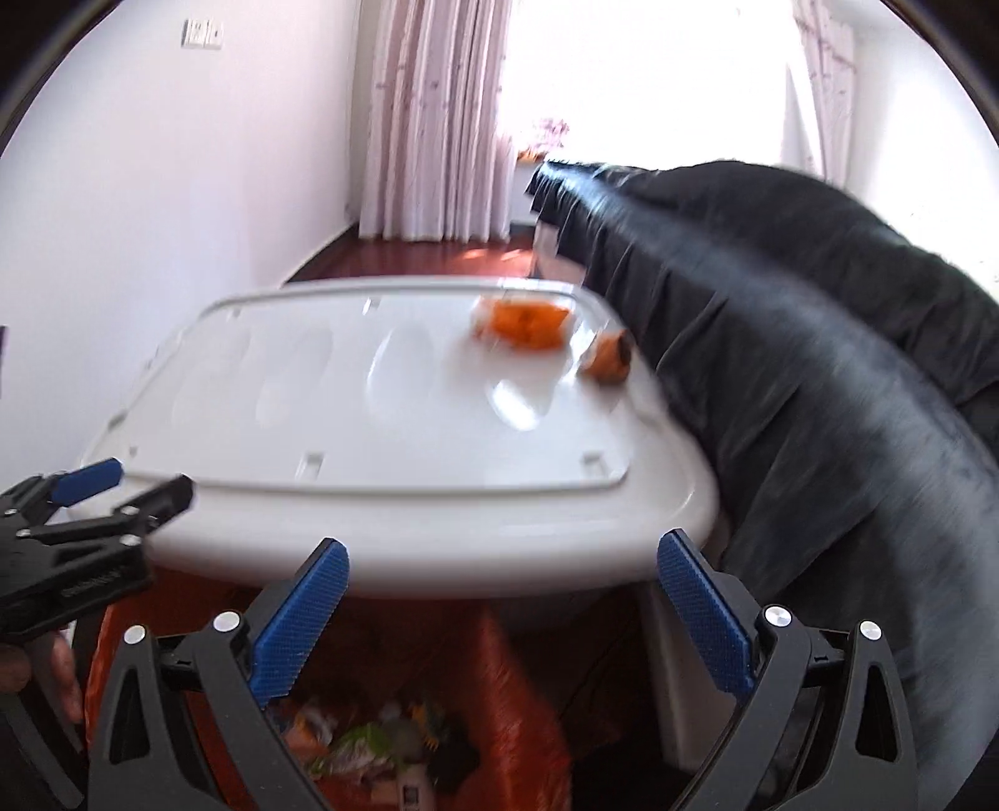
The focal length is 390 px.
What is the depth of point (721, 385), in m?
0.307
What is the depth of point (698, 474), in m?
0.292
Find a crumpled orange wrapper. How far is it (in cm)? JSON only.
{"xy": [525, 325], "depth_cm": 40.9}
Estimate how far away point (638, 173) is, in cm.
53.0
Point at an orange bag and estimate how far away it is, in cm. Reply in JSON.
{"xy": [519, 674], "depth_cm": 22.5}
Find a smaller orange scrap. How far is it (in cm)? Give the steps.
Position in the image: (609, 359)
Edge pixels: (591, 346), (630, 366)
Apparent span = √((630 − 591)² + (366 − 346)²) = 44 px
Real span ≈ 4.5 cm
Depth = focal length × real span / apparent span = 390 × 4.5 / 44 = 39.9 cm
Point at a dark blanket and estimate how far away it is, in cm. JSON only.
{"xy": [812, 350], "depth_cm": 21.4}
